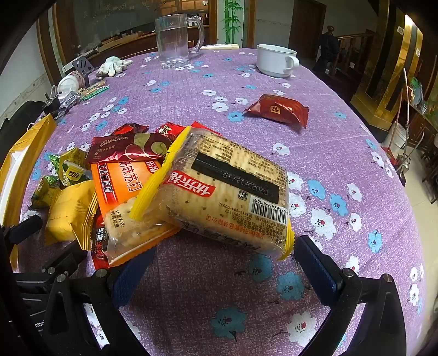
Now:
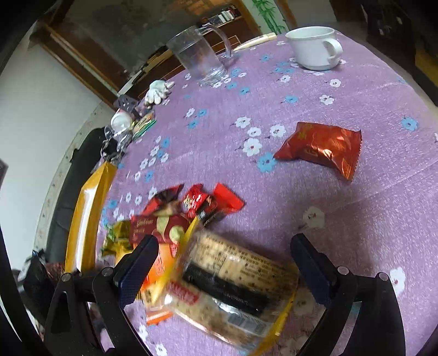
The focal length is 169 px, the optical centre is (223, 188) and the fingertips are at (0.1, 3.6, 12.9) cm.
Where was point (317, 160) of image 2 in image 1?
[279, 117]
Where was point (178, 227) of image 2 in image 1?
[160, 143]
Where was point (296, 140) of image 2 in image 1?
[265, 100]
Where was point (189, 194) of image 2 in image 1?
[166, 124]
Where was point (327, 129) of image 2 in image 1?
[287, 99]
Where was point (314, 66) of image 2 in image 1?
[271, 72]
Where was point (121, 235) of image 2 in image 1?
[72, 161]
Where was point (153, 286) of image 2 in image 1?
[124, 206]
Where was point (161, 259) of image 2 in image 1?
[135, 175]
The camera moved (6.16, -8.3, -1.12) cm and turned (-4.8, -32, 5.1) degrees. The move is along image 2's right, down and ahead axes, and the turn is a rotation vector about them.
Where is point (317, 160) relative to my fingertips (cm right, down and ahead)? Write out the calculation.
In image 1: (279, 117)
Lens distortion: too large to triangulate
Estimated depth ≈ 12.1 cm
Right of the camera ≈ 7.7 cm
Down from the camera ≈ -2.3 cm
From the fingertips = (right, down, depth) - fingertips = (7.7, -2.3, 12.1) - (0.1, 3.6, 12.9) = (7.6, -5.9, -0.8) cm
If I closed now, would that point be between the fingertips? no
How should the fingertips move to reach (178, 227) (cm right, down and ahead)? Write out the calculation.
In image 1: (160, 143)
Lens distortion: small
With the camera's turn undone = (160, 143) rotated by (4.8, 32, -5.1) degrees = (253, 131)
Disparity in y = 131 - 227 = -96 px
Pixels from centre = 131 - 188 = -57 px
Depth = (focal length * move down - pixels from centre * move ahead) / disparity = (169 * (-8.3) - (-57) * (-1.12)) / (-96) = (-1402.7 - 63.84) / (-96) = -1466.54 / (-96) = 15.3 cm
Right of the camera ≈ -4.2 cm
Down from the camera ≈ 3.6 cm
From the fingertips = (right, down, depth) - fingertips = (-4.2, 3.6, 15.3) - (0.1, 3.6, 12.9) = (-4.3, 0.0, 2.4) cm
If I closed now, would that point be between the fingertips? no
